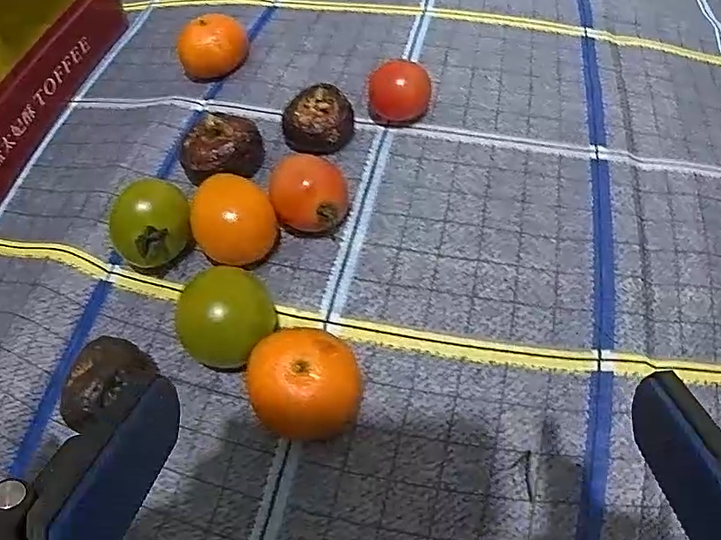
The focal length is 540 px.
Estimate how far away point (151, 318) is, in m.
0.20
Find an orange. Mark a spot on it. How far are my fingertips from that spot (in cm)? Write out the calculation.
Where the fingertips would meet: at (409, 368), depth ≈ 12.9 cm
Orange: at (304, 374), depth ≈ 16.2 cm
Ahead = object depth − fingertip depth = 16.2 − 12.9 = 3.3 cm
Right of the fingertips ≈ -3.2 cm
Down from the fingertips ≈ 1.2 cm
Distance = √(ahead² + right² + down²) = √(3.3² + (-3.2)² + 1.2²) = 4.8 cm
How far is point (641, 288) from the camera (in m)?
0.21
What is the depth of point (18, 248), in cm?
22.5
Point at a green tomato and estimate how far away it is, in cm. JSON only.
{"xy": [152, 211], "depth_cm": 19.9}
